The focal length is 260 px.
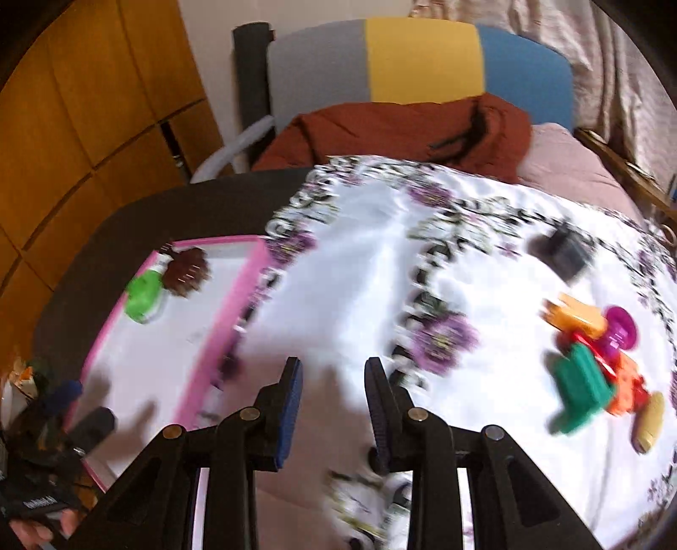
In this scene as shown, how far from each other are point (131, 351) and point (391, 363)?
0.941ft

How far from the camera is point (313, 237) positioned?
0.933 feet

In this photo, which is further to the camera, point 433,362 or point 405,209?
point 405,209

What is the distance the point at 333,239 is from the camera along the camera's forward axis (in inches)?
10.96

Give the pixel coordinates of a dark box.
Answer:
(565, 250)

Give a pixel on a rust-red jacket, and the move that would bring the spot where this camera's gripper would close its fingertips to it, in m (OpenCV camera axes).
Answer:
[402,127], offset (0.178, -0.467, 0.418)

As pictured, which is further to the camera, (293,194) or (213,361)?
(293,194)

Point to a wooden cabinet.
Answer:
[85,106]

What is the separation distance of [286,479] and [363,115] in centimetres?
77.5

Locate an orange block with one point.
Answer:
(578, 317)

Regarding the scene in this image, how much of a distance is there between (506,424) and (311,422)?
0.144 meters

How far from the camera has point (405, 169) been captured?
0.358m

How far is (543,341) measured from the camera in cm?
17.2

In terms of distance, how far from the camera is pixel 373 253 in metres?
0.260

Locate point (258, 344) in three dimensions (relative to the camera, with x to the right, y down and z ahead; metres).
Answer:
(-0.064, 0.042, 0.215)

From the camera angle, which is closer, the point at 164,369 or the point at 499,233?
the point at 164,369

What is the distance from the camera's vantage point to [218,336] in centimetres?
20.3

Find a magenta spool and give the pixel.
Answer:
[620, 330]

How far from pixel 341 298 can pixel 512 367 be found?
0.528 feet

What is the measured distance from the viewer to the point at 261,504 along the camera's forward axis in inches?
5.26

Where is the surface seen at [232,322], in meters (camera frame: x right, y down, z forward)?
(-0.091, 0.025, 0.223)

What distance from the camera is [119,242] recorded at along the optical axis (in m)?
0.428

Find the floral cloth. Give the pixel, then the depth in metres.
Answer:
[360,296], 0.231 metres
